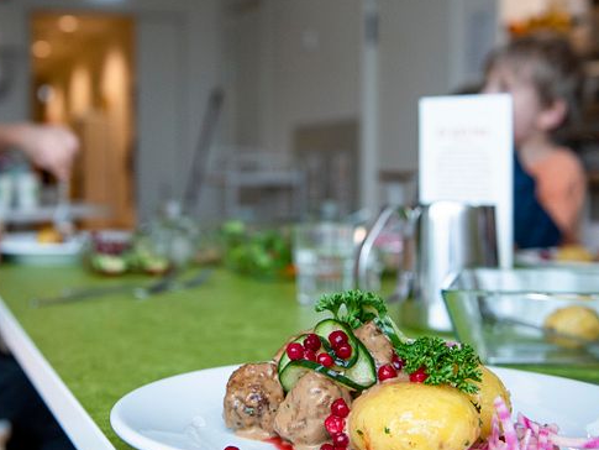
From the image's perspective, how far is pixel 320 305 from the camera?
1.94ft

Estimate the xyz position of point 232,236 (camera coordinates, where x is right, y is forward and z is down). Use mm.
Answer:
(-149, 1989, 26)

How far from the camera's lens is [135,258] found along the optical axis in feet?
6.15

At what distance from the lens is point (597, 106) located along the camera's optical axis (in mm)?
4404

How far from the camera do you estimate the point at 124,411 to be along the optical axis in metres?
0.58

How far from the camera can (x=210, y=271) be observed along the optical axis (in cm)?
189

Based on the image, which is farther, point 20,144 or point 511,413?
point 20,144

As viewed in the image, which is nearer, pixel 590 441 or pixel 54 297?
pixel 590 441

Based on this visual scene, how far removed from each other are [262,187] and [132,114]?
3466mm

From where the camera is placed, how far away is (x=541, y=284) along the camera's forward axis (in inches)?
38.8

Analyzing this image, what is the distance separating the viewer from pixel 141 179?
1010 cm

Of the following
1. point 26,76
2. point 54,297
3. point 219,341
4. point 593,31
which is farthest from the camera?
point 26,76

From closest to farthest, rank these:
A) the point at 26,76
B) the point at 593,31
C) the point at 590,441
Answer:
1. the point at 590,441
2. the point at 593,31
3. the point at 26,76

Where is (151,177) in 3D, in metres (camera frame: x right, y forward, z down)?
(-1.68, 10.12, -0.54)

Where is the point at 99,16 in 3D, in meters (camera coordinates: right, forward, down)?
(-2.19, 9.80, -2.28)

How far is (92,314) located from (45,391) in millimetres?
420

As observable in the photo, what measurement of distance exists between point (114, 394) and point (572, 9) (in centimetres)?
503

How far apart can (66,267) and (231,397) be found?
4.99 feet

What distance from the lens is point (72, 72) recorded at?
1618 cm

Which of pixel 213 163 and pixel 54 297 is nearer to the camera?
pixel 54 297

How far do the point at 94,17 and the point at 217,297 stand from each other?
32.8 ft

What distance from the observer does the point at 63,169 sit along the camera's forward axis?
7.18 ft

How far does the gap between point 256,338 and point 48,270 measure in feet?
3.35
